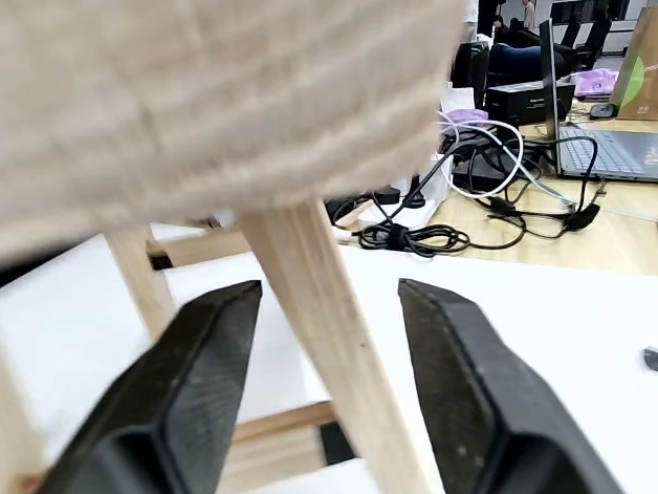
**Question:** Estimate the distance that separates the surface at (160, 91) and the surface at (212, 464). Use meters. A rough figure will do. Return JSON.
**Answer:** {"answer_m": 0.07}

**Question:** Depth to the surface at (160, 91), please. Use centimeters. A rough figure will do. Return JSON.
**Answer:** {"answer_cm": 5}

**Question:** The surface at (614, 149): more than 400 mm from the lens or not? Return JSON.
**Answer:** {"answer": true}

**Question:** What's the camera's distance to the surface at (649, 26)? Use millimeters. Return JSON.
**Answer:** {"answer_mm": 799}

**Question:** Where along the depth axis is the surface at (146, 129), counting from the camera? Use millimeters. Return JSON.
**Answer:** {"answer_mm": 54}

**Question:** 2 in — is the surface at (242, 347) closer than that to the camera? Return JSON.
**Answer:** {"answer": false}

